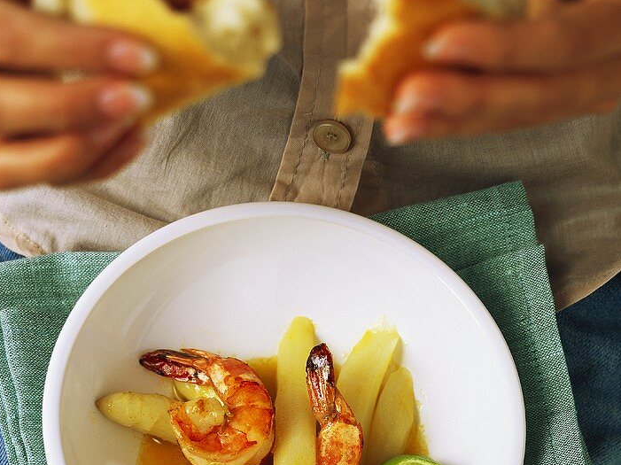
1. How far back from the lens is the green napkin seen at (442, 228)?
about 635 millimetres
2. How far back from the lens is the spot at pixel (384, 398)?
about 597 millimetres
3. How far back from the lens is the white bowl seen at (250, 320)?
about 620 millimetres
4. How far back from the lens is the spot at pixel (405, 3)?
about 380 millimetres
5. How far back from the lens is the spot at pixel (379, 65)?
about 388 millimetres
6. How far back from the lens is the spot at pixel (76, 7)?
about 379 millimetres
